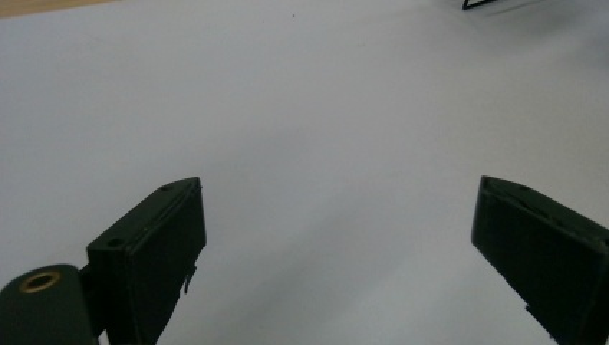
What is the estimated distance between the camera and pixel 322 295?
0.148 meters

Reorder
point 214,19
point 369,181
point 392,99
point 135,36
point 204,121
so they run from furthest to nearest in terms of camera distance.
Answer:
1. point 214,19
2. point 135,36
3. point 392,99
4. point 204,121
5. point 369,181

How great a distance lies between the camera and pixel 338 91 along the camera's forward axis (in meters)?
0.248

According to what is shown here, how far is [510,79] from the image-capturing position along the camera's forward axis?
11.07 inches

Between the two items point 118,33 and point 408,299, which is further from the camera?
point 118,33

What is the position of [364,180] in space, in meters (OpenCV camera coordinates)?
(0.038, 0.005, 0.194)

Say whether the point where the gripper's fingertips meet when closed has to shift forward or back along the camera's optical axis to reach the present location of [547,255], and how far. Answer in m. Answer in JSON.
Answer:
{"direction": "back", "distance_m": 0.044}

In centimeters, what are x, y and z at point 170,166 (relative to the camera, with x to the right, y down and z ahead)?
(-8.1, -0.4, 18.8)

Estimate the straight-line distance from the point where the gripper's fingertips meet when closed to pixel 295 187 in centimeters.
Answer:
7.5

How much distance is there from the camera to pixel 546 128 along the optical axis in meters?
0.241

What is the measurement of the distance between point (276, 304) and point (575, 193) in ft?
0.672

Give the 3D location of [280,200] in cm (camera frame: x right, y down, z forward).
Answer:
(-1.3, 1.6, 18.0)

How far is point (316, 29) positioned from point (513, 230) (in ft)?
0.922

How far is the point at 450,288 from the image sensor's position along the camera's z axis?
155 millimetres

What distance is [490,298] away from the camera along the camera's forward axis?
15.3 centimetres

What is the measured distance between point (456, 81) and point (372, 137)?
11.5 centimetres

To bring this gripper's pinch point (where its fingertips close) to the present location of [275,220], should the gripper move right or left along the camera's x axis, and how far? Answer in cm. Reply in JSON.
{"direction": "left", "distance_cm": 2.6}

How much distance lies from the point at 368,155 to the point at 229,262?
0.111 meters

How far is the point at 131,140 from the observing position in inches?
7.80

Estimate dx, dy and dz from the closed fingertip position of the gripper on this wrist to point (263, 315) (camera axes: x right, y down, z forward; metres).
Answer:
(-0.029, 0.058, 0.027)

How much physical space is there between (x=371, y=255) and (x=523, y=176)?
12.8 centimetres

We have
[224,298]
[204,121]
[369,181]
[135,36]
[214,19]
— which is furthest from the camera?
[214,19]

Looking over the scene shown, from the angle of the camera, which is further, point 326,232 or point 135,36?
point 135,36

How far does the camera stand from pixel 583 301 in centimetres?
6.2

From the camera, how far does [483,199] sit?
8.5cm

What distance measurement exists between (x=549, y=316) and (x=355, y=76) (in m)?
0.223

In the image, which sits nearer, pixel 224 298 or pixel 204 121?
pixel 224 298
